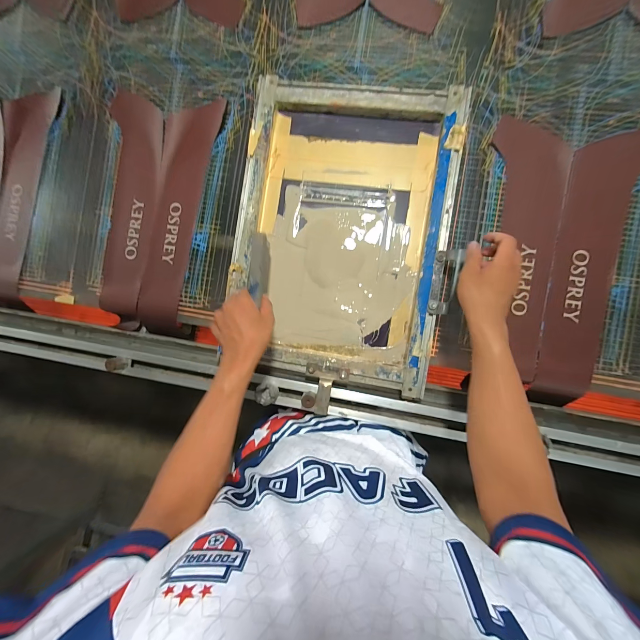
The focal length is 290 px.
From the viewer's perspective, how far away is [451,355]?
532 millimetres

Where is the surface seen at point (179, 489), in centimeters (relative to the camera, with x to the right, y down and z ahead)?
(-16.1, 19.5, 33.0)

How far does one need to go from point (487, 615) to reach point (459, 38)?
827 mm

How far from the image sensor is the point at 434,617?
0.182m

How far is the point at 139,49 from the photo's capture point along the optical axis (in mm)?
642

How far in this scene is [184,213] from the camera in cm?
61.2

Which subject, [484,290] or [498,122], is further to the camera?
[498,122]

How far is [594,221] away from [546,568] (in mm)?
549

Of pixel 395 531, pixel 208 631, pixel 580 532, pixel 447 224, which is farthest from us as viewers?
pixel 580 532

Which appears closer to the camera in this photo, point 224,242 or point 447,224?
point 447,224

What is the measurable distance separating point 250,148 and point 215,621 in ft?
2.153

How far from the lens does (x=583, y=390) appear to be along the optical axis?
51.3cm

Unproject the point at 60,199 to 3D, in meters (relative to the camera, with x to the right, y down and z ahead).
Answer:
(-0.577, -0.267, 0.641)

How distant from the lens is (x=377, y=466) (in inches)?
14.72

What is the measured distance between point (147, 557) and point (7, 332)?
0.720 m

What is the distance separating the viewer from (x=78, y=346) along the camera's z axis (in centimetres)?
63.1

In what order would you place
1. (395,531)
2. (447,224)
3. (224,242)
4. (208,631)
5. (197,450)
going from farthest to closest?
(224,242), (447,224), (197,450), (395,531), (208,631)

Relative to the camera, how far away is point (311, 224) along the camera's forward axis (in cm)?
56.7

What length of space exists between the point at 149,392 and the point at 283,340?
118.8 centimetres

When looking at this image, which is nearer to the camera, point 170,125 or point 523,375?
point 523,375

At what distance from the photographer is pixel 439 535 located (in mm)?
263

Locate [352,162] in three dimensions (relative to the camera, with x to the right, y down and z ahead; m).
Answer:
(0.064, -0.309, 0.564)

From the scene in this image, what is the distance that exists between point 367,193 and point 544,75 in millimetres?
377
